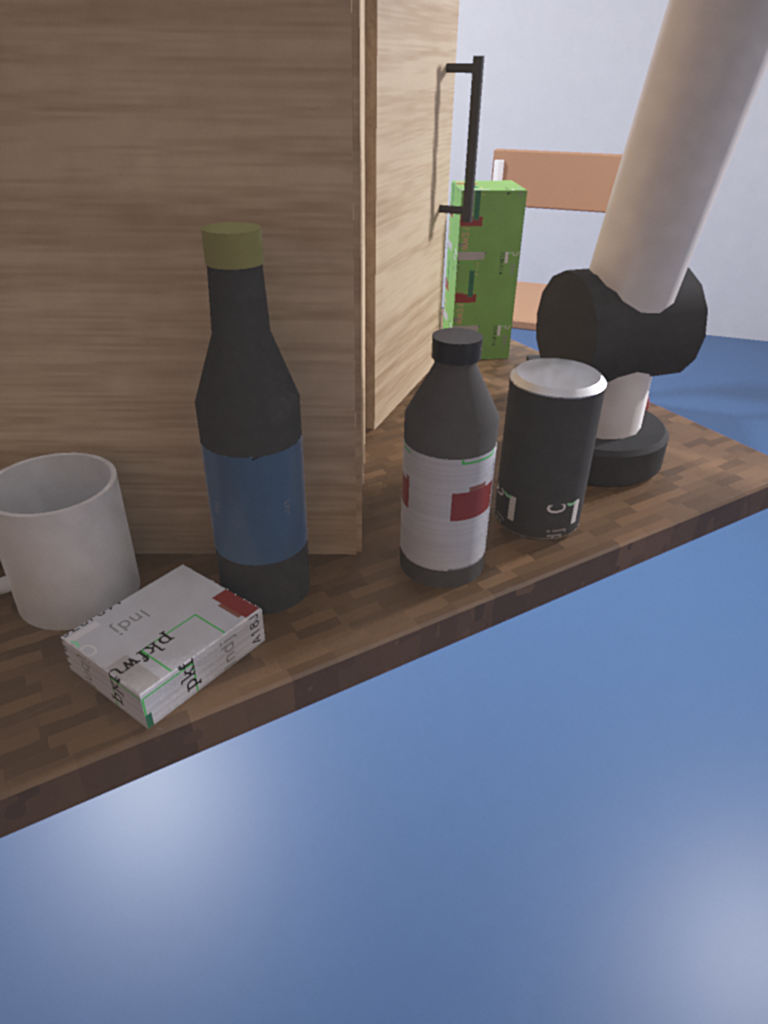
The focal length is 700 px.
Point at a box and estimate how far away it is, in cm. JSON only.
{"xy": [164, 643], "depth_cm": 39.4}
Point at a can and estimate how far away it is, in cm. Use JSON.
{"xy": [547, 447], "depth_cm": 48.5}
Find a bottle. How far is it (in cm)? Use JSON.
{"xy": [448, 465], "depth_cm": 42.9}
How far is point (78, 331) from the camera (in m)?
0.42
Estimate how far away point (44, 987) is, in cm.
95.9
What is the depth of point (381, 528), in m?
0.54
